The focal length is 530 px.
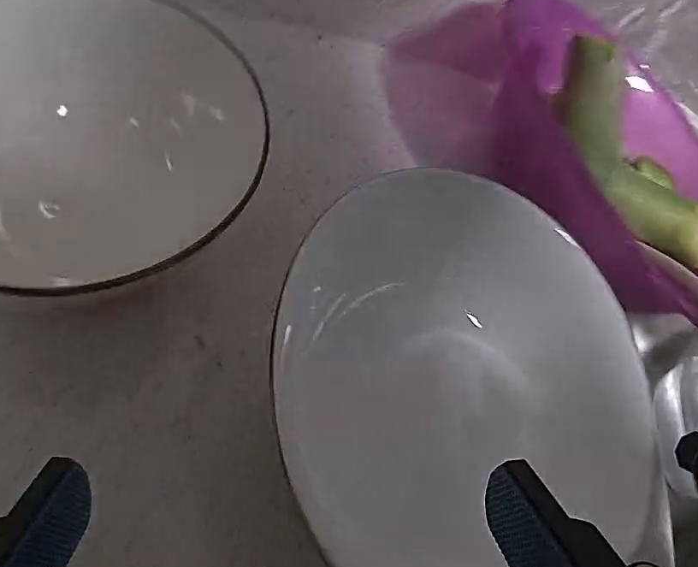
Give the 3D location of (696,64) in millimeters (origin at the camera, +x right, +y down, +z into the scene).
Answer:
(324, -204, 381)

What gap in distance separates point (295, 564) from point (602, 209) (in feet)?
0.70

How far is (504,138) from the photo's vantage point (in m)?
0.30

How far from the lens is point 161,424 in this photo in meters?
0.18

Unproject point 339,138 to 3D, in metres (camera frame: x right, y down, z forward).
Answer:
(-0.004, -0.080, 0.287)

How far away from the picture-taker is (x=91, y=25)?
201mm

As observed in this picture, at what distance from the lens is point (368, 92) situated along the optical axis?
31.6 cm

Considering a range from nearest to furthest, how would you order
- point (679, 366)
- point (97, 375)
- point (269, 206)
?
point (97, 375) → point (269, 206) → point (679, 366)

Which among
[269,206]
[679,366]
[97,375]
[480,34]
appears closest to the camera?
[97,375]

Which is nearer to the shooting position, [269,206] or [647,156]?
[269,206]

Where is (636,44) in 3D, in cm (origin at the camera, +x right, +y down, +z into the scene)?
(24.0, -19.8, 35.8)

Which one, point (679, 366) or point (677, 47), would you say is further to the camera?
point (679, 366)

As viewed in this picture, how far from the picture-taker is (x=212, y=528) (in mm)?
172

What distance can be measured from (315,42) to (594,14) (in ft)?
0.69

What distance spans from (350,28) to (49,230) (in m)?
0.23

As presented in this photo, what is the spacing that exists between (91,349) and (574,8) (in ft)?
1.21

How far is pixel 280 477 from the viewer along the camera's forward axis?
19.1cm

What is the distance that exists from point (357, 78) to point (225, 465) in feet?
0.80

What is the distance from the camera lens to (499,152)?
0.31 m

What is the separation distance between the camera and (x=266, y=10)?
0.948 ft

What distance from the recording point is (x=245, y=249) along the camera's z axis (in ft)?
0.75

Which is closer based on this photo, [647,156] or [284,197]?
[284,197]

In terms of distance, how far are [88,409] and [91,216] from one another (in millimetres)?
82
